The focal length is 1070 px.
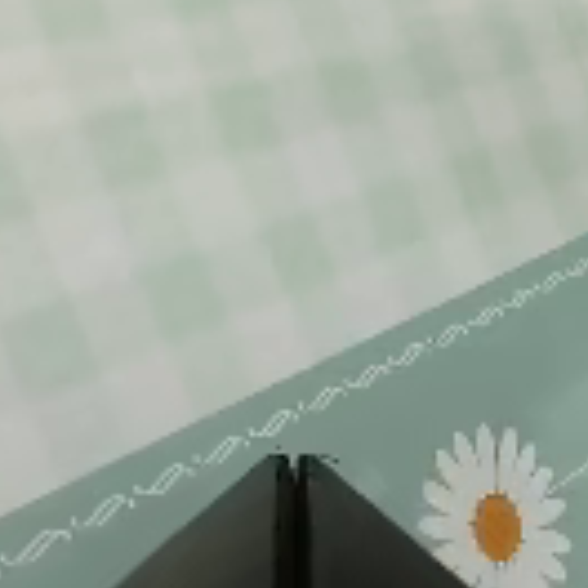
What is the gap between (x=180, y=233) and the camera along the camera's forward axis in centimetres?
52.8

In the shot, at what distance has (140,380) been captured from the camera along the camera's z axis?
1.633 ft

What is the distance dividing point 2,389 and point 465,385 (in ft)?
0.891

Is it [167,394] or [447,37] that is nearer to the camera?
[167,394]

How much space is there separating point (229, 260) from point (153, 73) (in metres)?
0.101

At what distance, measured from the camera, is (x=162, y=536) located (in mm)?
485

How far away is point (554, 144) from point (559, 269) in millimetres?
87

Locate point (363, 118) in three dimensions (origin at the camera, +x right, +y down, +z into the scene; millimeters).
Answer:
(39, -101, 615)

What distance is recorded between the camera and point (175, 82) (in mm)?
547

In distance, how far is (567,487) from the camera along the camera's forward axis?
2.103ft

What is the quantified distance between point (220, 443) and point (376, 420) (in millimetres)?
98

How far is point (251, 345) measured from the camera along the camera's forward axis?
0.537 m

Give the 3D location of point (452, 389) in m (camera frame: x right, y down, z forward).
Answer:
(0.090, 0.055, 0.607)

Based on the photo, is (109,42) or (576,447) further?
(576,447)

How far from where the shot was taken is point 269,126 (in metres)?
0.575

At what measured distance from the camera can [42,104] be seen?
0.501 m

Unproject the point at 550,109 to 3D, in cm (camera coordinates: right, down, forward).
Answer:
(17.0, -12.3, 71.3)

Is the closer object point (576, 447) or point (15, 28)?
point (15, 28)

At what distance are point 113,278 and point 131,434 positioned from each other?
0.073 meters

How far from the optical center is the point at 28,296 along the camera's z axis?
1.563 ft
